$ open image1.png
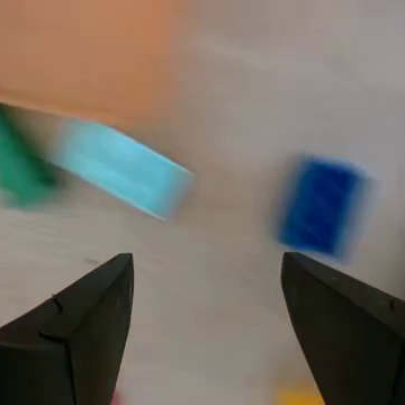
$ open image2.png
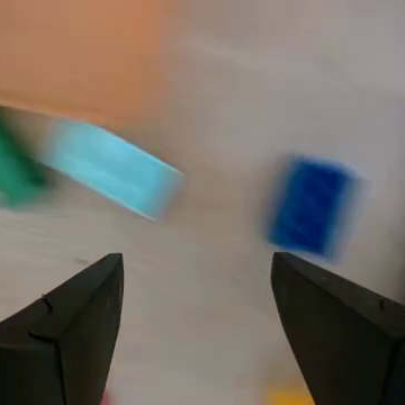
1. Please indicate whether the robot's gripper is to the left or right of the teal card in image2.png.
right
